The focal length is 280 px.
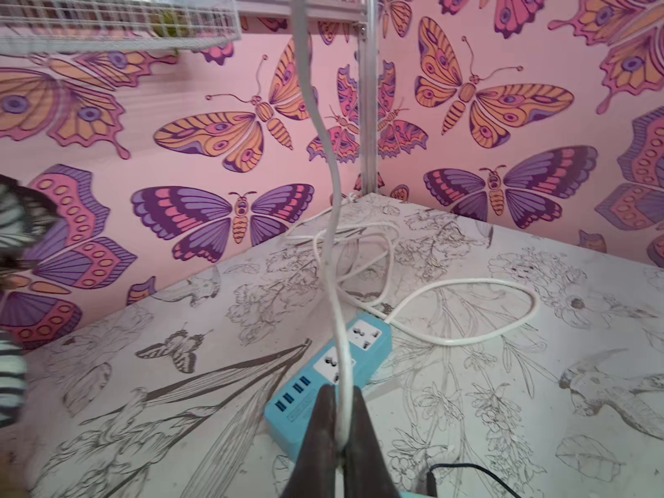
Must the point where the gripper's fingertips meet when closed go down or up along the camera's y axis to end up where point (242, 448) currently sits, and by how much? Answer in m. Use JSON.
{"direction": "down", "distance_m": 0.126}

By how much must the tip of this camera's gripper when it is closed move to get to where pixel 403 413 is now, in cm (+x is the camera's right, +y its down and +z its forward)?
(6.8, 10.5, 18.3)

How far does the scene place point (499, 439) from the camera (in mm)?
251

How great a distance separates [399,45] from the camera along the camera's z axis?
61.1cm

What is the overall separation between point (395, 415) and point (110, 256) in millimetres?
482

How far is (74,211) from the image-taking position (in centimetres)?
42.3

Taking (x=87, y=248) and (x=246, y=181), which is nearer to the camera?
(x=87, y=248)

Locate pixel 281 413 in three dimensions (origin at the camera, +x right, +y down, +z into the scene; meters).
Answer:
(-0.045, 0.141, 0.261)

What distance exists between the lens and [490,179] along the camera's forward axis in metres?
0.582

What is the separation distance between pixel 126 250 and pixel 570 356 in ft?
2.116

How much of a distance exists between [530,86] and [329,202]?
1.574ft

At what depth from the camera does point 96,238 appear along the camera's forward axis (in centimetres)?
44.7

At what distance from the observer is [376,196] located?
30.75 inches

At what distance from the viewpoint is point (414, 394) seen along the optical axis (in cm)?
29.4

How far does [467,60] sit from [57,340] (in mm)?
807

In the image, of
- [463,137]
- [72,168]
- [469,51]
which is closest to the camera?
[72,168]

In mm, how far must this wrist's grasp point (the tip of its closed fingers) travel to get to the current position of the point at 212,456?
242

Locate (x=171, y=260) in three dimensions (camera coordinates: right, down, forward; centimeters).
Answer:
(-29.7, 2.0, 53.1)

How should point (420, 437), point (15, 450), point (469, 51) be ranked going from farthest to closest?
1. point (469, 51)
2. point (15, 450)
3. point (420, 437)

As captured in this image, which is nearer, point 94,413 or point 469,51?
point 94,413

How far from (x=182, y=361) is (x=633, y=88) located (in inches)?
28.23

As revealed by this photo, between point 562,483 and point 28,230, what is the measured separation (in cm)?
42.7

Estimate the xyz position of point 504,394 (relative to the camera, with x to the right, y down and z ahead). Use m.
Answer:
(0.178, 0.140, 0.284)

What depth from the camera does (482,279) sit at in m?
0.432

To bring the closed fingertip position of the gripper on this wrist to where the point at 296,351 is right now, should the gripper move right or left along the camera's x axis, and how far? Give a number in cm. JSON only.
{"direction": "left", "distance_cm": 4.9}

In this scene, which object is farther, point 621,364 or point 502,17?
point 502,17

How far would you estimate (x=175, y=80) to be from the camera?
1.520 ft
